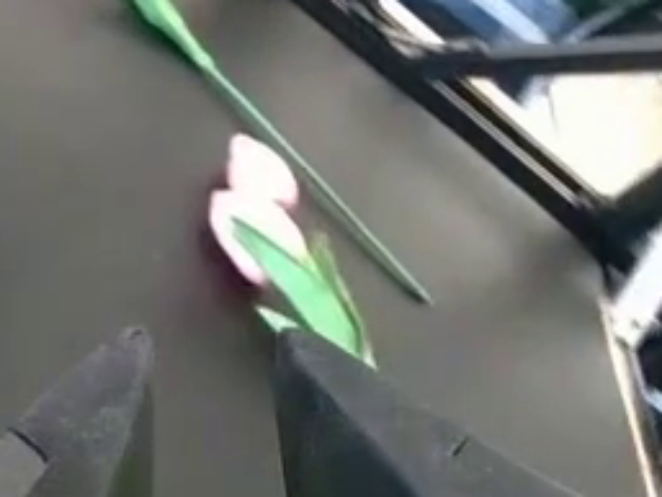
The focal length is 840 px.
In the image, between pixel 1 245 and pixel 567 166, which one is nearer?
pixel 1 245

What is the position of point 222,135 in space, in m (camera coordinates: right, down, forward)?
(-0.061, -0.063, 0.461)

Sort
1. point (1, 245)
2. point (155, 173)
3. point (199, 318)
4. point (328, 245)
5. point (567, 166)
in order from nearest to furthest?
point (1, 245), point (199, 318), point (155, 173), point (328, 245), point (567, 166)

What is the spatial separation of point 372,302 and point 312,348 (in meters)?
0.367

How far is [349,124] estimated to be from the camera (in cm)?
57.8

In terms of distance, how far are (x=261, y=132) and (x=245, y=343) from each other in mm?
165

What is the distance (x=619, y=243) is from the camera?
2.447 feet

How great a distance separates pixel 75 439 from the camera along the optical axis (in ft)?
0.229

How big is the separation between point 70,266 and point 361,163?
270 mm

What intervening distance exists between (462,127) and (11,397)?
1.659 ft

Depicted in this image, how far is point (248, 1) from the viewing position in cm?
58.9

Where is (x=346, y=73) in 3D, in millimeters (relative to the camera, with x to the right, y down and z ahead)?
(9, -129, 628)

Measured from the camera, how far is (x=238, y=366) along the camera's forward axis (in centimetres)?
35.7

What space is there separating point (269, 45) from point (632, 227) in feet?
1.144

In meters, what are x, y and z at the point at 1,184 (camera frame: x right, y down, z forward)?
(-0.133, -0.026, 0.319)

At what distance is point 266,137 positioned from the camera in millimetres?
491

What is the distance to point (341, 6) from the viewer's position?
2.156 feet

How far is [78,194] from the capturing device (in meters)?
0.349

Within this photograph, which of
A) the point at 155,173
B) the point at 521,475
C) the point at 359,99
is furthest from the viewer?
the point at 359,99

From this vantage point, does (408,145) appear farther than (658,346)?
No

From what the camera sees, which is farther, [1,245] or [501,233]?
[501,233]

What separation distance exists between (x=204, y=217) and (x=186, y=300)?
2.27 inches

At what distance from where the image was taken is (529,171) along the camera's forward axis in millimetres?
725
